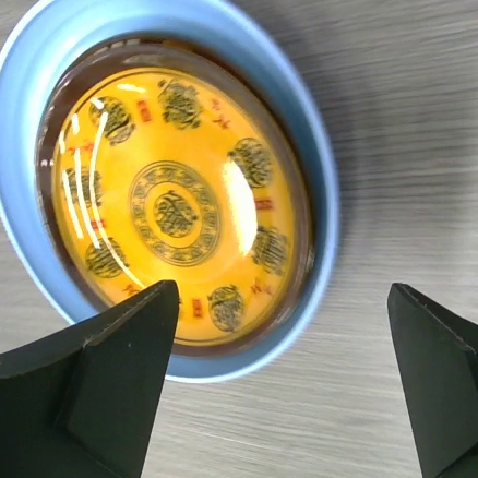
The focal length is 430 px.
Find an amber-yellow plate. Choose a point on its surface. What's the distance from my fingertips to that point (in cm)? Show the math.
Where the fingertips would meet: pixel (280, 291), depth ≈ 14.9 cm
Amber-yellow plate: pixel (169, 175), depth ≈ 20.6 cm
Ahead = object depth − fingertip depth = 20.6 − 14.9 = 5.7 cm
Right of the fingertips ≈ -5.5 cm
Down from the fingertips ≈ -4.9 cm
Straight-line distance = √(ahead² + right² + down²) = √(5.7² + (-5.5)² + (-4.9)²) = 9.3 cm
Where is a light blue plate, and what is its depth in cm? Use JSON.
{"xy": [88, 11], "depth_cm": 18.9}
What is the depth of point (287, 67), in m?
0.16
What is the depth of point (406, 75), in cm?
17.0
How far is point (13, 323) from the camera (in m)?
0.32
